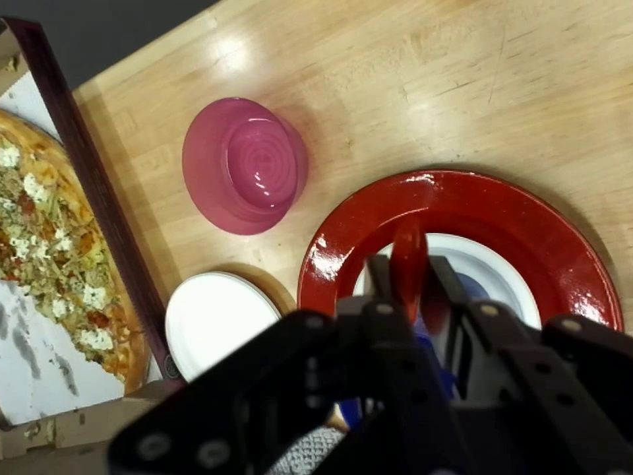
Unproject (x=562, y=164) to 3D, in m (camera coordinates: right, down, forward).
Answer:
(0.178, -0.053, 0.349)

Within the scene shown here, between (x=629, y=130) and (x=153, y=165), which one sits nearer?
(x=629, y=130)

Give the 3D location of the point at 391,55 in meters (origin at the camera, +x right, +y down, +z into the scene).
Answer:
(0.060, -0.144, 0.381)

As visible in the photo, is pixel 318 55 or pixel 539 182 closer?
pixel 539 182

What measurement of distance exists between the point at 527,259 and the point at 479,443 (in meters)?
0.306

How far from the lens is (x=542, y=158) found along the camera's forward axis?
35.3cm

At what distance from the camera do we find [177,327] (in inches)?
21.32

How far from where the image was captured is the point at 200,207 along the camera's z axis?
449 millimetres

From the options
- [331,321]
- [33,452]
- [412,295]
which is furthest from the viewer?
[33,452]

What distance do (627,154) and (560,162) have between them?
0.041m

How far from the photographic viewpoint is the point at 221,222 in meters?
0.450

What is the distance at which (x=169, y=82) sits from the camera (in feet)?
1.585

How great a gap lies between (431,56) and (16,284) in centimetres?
60.8

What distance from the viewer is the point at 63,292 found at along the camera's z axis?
2.007 feet

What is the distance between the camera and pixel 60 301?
2.028ft

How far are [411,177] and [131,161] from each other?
31.8 centimetres

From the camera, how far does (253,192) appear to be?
45.9 cm

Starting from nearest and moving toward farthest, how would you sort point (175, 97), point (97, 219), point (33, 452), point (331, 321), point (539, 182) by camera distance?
point (331, 321) < point (539, 182) < point (175, 97) < point (97, 219) < point (33, 452)

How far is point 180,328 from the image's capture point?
1.775ft

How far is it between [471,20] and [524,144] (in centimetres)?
9.8

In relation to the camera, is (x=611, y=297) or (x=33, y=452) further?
(x=33, y=452)

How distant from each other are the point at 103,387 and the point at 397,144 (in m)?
0.503

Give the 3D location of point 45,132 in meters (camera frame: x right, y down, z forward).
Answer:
(-0.314, -0.122, 0.565)
